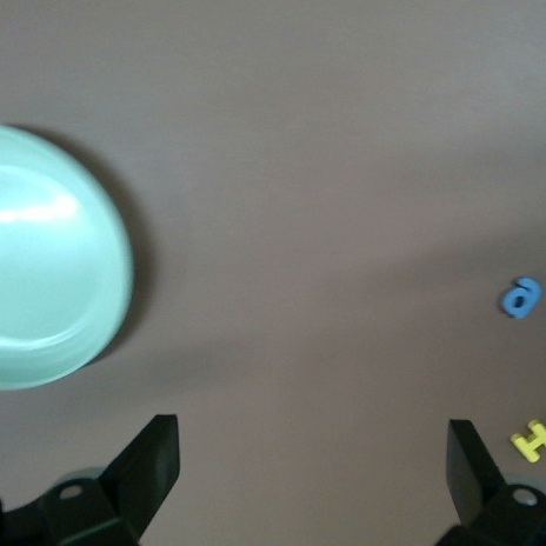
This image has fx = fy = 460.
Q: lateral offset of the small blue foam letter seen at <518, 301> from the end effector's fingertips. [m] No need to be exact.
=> 0.16 right
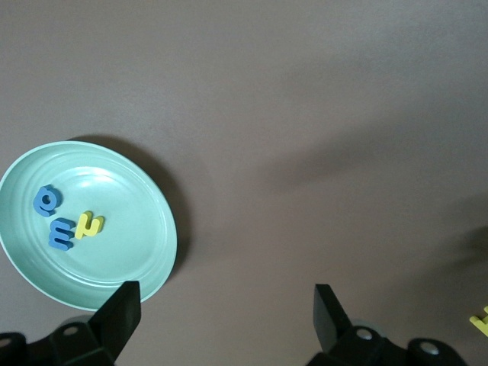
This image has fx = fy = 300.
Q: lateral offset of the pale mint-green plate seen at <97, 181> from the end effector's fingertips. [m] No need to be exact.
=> 0.15 left
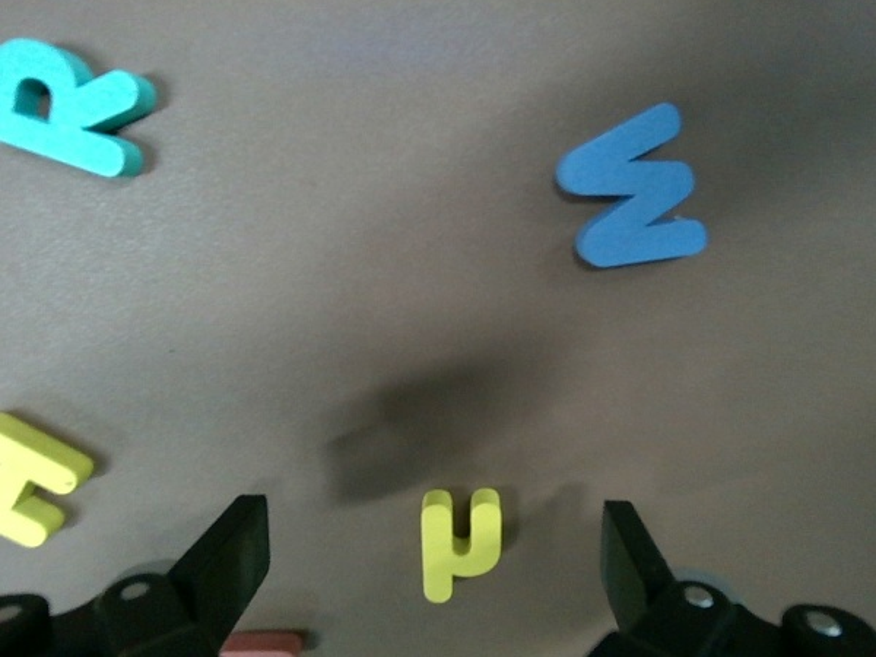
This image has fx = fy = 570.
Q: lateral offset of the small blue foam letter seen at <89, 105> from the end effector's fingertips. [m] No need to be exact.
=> 0.08 left
